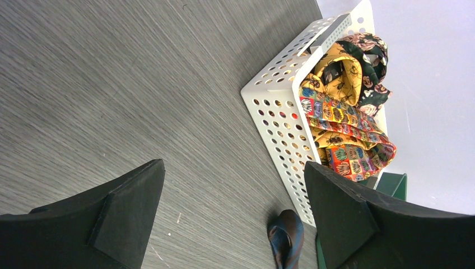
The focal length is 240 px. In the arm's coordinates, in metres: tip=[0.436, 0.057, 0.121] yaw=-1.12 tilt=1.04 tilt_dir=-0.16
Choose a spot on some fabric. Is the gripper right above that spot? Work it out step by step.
Fabric: at (285, 228)
Where the gripper would land: (155, 147)
Offset right in the picture ~ 0.166 m
Offset up in the picture ~ -0.124 m
Picture right, in the arm's axes = (cos(yaw), sin(yaw)) = (cos(-1.12), sin(-1.12)) = (0.436, -0.900)
Picture up, in the arm's axes = (-sin(yaw), cos(yaw)) = (0.900, 0.436)
Move = offset right * picture right + offset up * picture up = 0.166 * (0.436, -0.900) + (-0.124) * (0.900, 0.436) = (-0.039, -0.203) m
New position = tip + move = (0.436, 0.057) + (-0.039, -0.203) = (0.397, -0.146) m
Distance to move = sqrt((-0.039)**2 + (-0.203)**2) = 0.207 m
Lined up (within 0.02 m)? 0.207 >= 0.02, so no
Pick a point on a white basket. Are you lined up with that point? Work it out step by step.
White basket: at (269, 93)
Where the gripper would land: (155, 147)
Offset right in the picture ~ 0.098 m
Offset up in the picture ~ 0.051 m
Picture right, in the arm's axes = (cos(yaw), sin(yaw)) = (cos(-1.12), sin(-1.12)) = (0.436, -0.900)
Picture up, in the arm's axes = (-sin(yaw), cos(yaw)) = (0.900, 0.436)
Move = offset right * picture right + offset up * picture up = 0.098 * (0.436, -0.900) + 0.051 * (0.900, 0.436) = (0.089, -0.066) m
New position = tip + move = (0.436, 0.057) + (0.089, -0.066) = (0.525, -0.009) m
Distance to move = sqrt(0.089**2 + (-0.066)**2) = 0.111 m
Lined up (within 0.02 m)? 0.111 >= 0.02, so no
